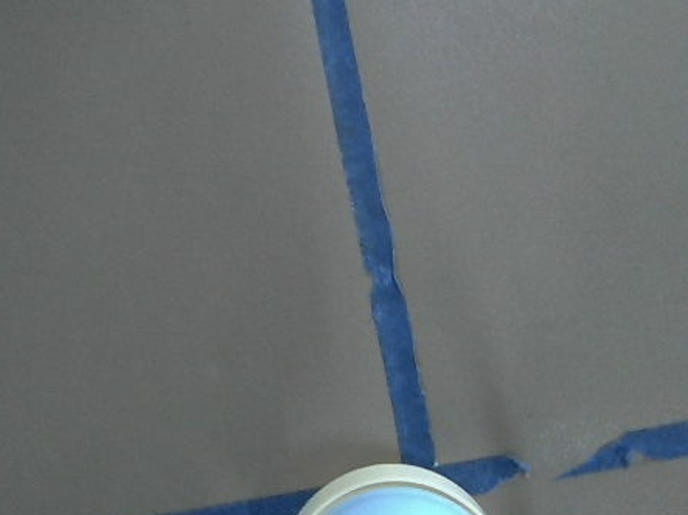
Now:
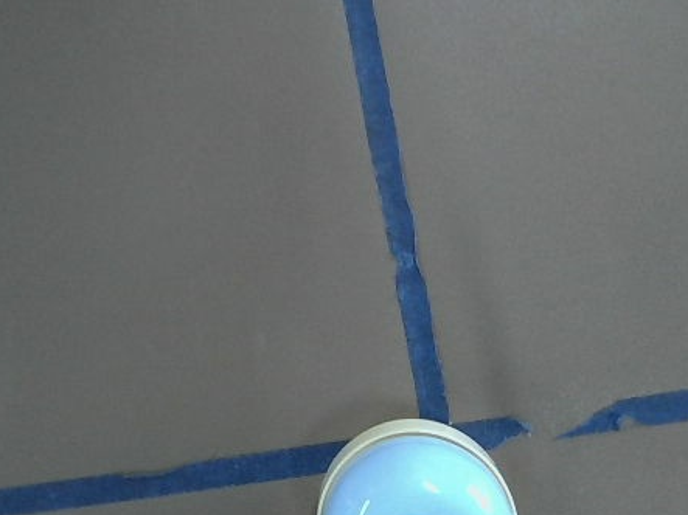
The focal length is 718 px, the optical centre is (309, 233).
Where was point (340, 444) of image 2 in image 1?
[307, 494]
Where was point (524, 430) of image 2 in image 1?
[520, 470]
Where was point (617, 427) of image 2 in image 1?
[625, 463]
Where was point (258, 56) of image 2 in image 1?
[210, 41]
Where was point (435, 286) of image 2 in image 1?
[416, 305]
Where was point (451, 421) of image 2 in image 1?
[436, 462]
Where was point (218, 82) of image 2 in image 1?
[162, 71]
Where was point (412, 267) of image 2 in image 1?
[390, 284]
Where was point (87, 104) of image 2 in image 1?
[6, 95]
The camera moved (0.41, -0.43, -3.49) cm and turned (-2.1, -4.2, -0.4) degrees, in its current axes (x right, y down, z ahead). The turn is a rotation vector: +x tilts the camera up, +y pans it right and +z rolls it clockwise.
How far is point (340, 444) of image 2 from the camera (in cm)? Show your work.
Match in image 1: (307, 494)
Lens distortion: small
Without the rotation = (307, 494) rotated by (2.1, 4.2, 0.4) degrees = (358, 465)
Disparity in y = 465 − 444 = 21 px
Pixels from centre = 465 − 233 = 232 px
Depth = (focal length × move down − pixels from centre × move ahead) / disparity = (718 × (-0.43) − 232 × (-3.49)) / 21 = (-308.74 − (-809.68)) / 21 = 500.94 / 21 = 23.9 cm
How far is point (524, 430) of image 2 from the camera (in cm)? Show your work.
Match in image 1: (520, 470)
Lens distortion: small
Without the rotation = (520, 470) rotated by (2.1, 4.2, 0.4) degrees = (574, 448)
Disparity in x = 574 − 524 = 50 px
Pixels from centre = 574 − 309 = 265 px
Depth = (focal length × move right − pixels from centre × move ahead) / disparity = (718 × 0.41 − 265 × (-3.49)) / 50 = (294.38 − (-924.85)) / 50 = 1219.23 / 50 = 24.4 cm
